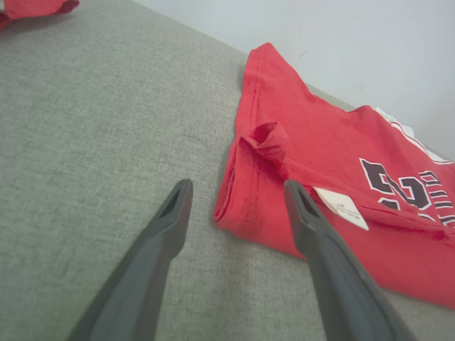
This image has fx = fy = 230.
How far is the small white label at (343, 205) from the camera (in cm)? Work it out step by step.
True span ≈ 4.2 cm
Edges: (314, 187), (363, 218)
Apparent span = √((363 − 314)² + (218 − 187)²) = 58 px
Distance = focal length × true span ÷ apparent span = 230 × 4.2 ÷ 58 = 16.7 cm
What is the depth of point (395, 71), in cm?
53.4
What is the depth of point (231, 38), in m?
0.485
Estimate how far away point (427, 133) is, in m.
0.663
